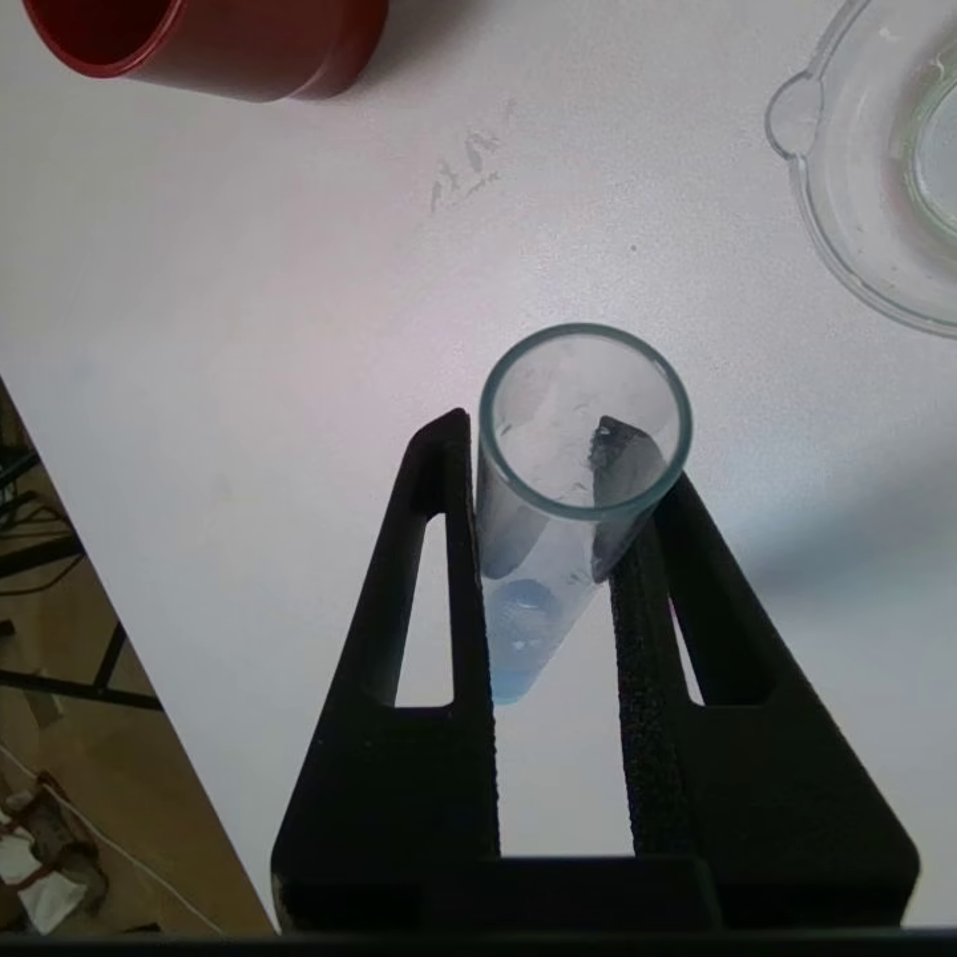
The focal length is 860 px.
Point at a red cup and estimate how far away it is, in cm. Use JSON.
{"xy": [209, 47], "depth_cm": 24.2}
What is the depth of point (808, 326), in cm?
24.3
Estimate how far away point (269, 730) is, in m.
0.403
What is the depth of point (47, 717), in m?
2.049
